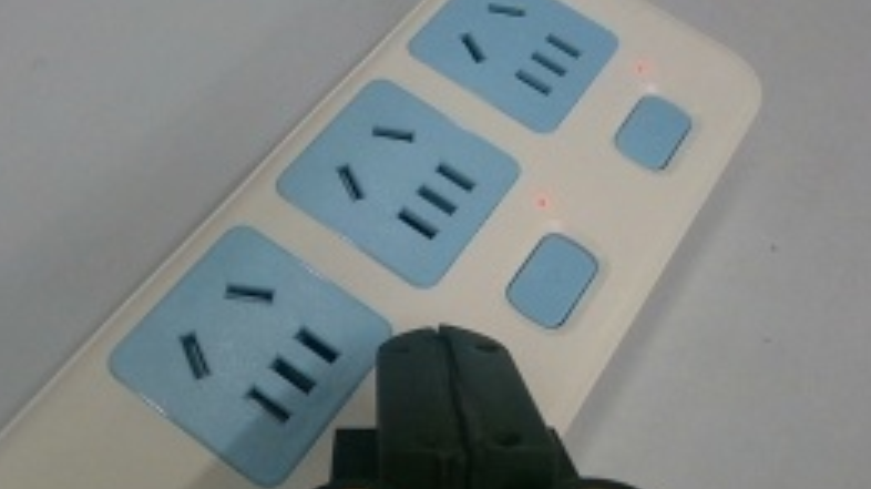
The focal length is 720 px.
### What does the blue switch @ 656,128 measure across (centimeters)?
1.1 centimeters.

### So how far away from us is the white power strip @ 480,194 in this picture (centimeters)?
13.2 centimeters.

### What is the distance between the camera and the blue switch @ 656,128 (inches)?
5.6 inches.

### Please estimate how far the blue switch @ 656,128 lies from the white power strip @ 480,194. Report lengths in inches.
1.6 inches.

